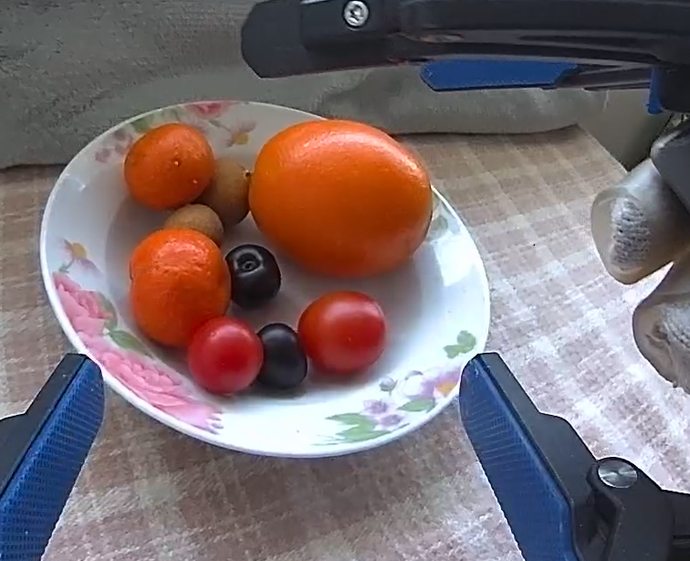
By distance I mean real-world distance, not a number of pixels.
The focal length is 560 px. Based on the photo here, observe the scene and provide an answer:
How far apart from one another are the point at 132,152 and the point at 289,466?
13.4 centimetres

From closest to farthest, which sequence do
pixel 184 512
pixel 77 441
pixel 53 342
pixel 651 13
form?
1. pixel 651 13
2. pixel 77 441
3. pixel 184 512
4. pixel 53 342

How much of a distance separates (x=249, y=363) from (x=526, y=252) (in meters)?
0.198

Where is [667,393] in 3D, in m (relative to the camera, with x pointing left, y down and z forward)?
(-0.179, 0.066, 0.270)

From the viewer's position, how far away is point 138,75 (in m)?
0.245

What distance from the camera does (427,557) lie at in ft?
0.595

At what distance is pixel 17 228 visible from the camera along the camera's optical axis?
21.4 centimetres

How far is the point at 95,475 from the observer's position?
165 millimetres

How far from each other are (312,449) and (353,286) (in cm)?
9.5

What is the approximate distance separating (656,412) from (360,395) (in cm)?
17.4

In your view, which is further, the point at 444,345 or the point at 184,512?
the point at 444,345

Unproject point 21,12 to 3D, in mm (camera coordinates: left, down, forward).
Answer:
(145, -119, 202)

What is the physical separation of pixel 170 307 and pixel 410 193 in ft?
0.329

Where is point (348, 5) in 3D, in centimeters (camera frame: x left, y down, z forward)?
(-0.1, -5.2, 9.7)

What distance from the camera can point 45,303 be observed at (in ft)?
0.648

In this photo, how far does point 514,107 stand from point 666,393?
0.220 m

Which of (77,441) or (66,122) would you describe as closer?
(77,441)

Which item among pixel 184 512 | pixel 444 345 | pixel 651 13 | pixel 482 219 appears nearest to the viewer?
pixel 651 13

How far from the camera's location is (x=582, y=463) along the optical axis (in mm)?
83

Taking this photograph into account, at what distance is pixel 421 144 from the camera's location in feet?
1.156

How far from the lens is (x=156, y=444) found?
0.180 meters

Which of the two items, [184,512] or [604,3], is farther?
[184,512]

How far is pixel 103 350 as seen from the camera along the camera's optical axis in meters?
0.162
